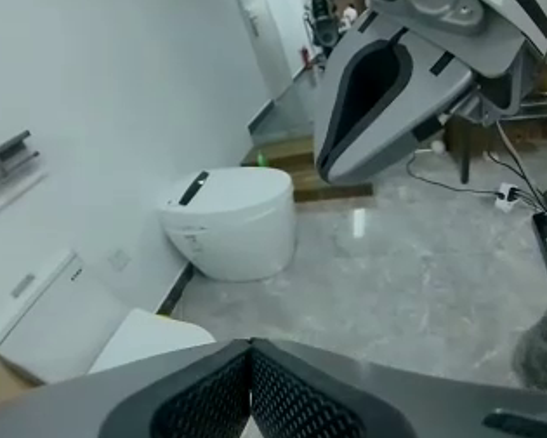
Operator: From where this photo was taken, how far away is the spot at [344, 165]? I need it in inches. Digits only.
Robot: 5.9
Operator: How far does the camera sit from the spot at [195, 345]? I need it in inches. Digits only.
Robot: 26.2
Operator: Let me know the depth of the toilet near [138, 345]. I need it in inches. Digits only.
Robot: 27.4
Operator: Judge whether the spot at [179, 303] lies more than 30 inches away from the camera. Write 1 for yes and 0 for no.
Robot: 1
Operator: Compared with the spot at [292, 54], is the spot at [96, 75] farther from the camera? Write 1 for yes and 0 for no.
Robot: 0
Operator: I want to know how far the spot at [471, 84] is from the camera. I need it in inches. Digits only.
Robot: 4.2
